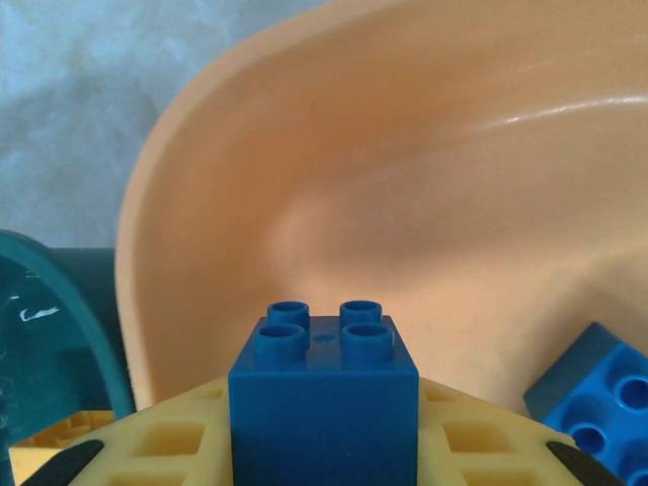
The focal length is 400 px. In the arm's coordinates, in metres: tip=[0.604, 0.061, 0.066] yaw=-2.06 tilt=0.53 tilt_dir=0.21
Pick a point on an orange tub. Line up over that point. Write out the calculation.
Orange tub: at (424, 182)
Spot straight below the gripper: (372, 344)
Offset right in the image ≈ 0.017 m
Offset up in the image ≈ 0.055 m
Image right, in the arm's axes = (cos(yaw), sin(yaw)) = (cos(-2.06), sin(-2.06)) = (-0.470, -0.883)
Image up, in the arm's axes = (-sin(yaw), cos(yaw)) = (0.883, -0.470)
Move = offset right · image right + offset up · image up = 0.017 · (-0.470, -0.883) + 0.055 · (0.883, -0.470) = (0.041, -0.041) m
Goal = tip + move = (0.604, 0.061) + (0.041, -0.041) = (0.645, 0.020) m
Length of the move = √(0.041² + (-0.041)²) = 0.058 m
Lined up to begin with (within 0.02 m)? 0.058 ≥ 0.02, so no
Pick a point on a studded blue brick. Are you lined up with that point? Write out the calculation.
Studded blue brick: at (324, 404)
Spot straight below the gripper: (372, 344)
Offset right in the image ≈ 0.011 m (measured in the arm's xy plane; from this camera angle, the point appears left of the landing spot)
Offset up in the image ≈ 0.014 m (measured in the arm's xy plane; from this camera angle, the point appears below the landing spot)
Image right, in the arm's axes = (cos(yaw), sin(yaw)) = (cos(-2.06), sin(-2.06)) = (-0.470, -0.883)
Image up, in the arm's axes = (-sin(yaw), cos(yaw)) = (0.883, -0.470)
Move = offset right · image right + offset up · image up = 0.011 · (-0.470, -0.883) + 0.014 · (0.883, -0.470) = (0.007, -0.016) m
Goal = tip + move = (0.604, 0.061) + (0.007, -0.016) = (0.611, 0.045) m
Length of the move = √(0.007² + (-0.016)²) = 0.017 m
Lined up (within 0.02 m)? 0.017 < 0.02, so yes
